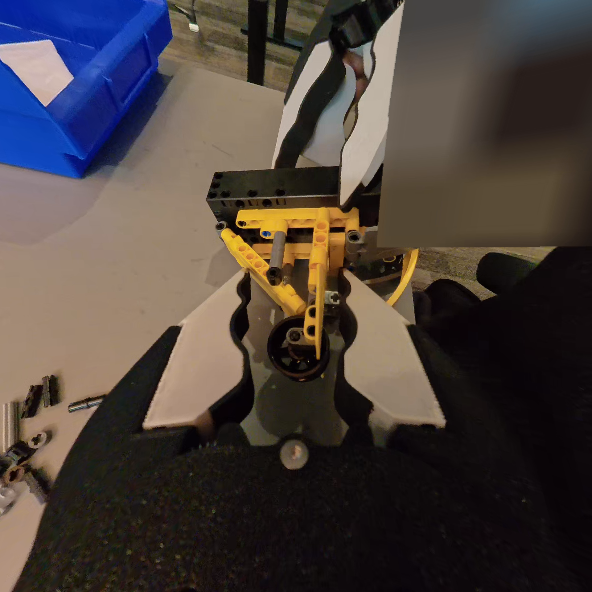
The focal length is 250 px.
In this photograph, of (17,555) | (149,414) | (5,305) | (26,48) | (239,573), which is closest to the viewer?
(239,573)

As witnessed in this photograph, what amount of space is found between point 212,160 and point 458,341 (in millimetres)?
305

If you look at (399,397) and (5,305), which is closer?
(399,397)

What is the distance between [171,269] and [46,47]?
0.276 meters

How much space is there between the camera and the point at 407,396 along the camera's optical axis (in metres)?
0.068

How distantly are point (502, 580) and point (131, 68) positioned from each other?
1.082 feet

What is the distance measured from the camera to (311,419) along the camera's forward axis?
0.503 ft

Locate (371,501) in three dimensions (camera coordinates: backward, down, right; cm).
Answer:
(-4.5, 3.7, 1.4)

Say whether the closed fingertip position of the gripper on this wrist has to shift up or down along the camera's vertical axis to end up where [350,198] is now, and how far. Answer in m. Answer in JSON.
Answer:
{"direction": "up", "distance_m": 0.036}

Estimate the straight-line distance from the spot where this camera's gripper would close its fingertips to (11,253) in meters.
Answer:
0.187

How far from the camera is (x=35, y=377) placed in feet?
0.446

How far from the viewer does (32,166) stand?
187 mm

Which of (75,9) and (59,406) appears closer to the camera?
(59,406)

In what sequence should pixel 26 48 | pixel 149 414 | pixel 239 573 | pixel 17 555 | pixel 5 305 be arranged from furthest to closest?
pixel 26 48, pixel 5 305, pixel 17 555, pixel 149 414, pixel 239 573

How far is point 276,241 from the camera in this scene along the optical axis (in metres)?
0.137

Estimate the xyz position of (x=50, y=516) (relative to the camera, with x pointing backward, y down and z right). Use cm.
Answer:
(-4.6, 4.1, -4.6)

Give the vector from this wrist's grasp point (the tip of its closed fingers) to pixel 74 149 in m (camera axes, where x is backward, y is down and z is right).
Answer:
(-0.009, -0.081, -0.144)

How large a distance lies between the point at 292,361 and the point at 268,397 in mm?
50

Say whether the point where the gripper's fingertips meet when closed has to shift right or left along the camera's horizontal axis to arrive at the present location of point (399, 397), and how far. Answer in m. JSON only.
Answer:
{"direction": "right", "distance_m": 0.028}

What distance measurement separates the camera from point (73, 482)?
0.051 m

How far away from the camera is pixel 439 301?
358mm

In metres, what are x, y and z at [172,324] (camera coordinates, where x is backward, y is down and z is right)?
(-0.162, 0.018, -0.081)

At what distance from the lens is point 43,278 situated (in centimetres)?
15.9

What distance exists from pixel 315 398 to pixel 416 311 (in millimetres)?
250

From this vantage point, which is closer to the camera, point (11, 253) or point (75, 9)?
point (11, 253)

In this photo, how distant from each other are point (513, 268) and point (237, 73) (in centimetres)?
199.7

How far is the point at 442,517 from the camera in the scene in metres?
0.043
